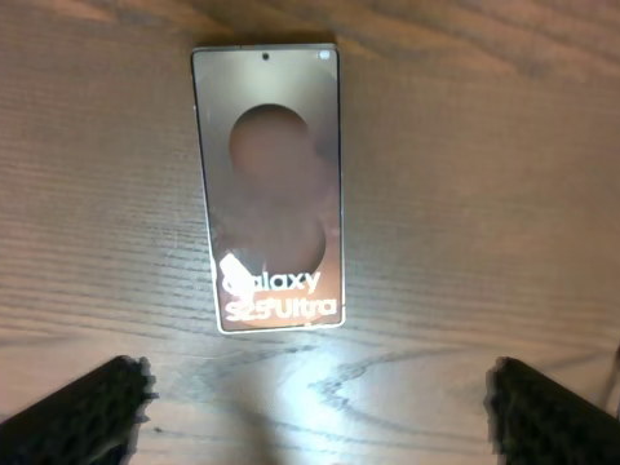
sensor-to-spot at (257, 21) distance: 21.8 cm
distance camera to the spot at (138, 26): 21.3 cm
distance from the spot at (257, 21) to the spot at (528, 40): 15.2 cm
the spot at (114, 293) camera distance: 25.3 cm
